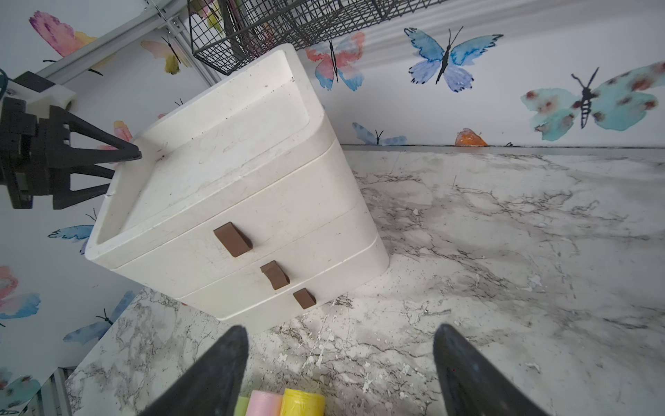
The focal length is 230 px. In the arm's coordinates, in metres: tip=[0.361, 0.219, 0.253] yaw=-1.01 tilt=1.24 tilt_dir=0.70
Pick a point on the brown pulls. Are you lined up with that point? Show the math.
Brown pulls: pixel (233, 239)
Spot straight below the gripper: (414, 406)
Offset right in the picture ≈ -0.127 m
Offset up in the picture ≈ 0.107 m
Picture right, in the arm's axes = (cos(yaw), sin(yaw)) = (cos(-1.01), sin(-1.01)) = (0.532, -0.847)
Picture up, in the arm's axes = (-sin(yaw), cos(yaw)) = (0.847, 0.532)
Move = offset right * picture right + offset up * picture up = -0.127 * (0.532, -0.847) + 0.107 * (0.847, 0.532) = (0.023, 0.164) m
Target = tip + move = (0.361, 0.219) + (0.023, 0.164) = (0.384, 0.383) m
Distance to move = sqrt(0.023^2 + 0.164^2) = 0.166 m
Lined up (within 0.02 m)? 0.166 >= 0.02, so no
